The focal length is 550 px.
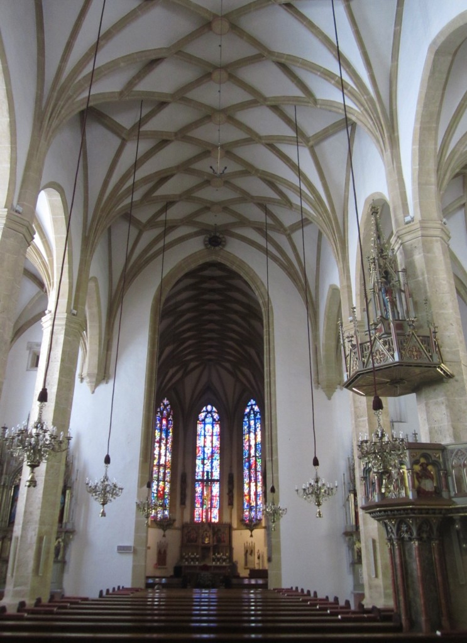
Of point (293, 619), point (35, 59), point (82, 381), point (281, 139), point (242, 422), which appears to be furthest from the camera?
point (242, 422)

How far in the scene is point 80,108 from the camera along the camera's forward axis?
1174cm

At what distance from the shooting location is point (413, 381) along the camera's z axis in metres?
9.16

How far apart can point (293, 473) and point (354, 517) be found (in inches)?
87.1

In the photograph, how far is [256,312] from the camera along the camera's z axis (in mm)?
24734

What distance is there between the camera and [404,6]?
412 inches

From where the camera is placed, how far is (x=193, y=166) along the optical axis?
55.0 ft

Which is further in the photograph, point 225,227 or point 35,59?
point 225,227

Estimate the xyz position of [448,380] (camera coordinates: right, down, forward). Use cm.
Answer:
(346, 96, 888)

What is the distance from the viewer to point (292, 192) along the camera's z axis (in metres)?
16.5

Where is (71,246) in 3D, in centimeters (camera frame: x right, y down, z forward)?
(-411, -190, 1400)

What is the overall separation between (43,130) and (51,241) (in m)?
4.26

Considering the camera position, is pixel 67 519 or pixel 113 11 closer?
pixel 113 11

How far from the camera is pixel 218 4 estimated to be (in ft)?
37.7

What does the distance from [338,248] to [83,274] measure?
6.84m

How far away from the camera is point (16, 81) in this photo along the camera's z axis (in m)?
9.97

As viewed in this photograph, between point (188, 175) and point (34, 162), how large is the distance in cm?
723

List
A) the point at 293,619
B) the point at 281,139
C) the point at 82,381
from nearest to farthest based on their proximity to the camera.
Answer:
the point at 293,619 → the point at 281,139 → the point at 82,381

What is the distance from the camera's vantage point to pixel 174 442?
32812mm

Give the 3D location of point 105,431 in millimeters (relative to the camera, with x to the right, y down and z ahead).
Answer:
(-4018, 3454, 17391)

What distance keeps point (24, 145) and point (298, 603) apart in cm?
955

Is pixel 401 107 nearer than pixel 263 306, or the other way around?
pixel 401 107

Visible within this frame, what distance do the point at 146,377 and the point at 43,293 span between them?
4948 millimetres
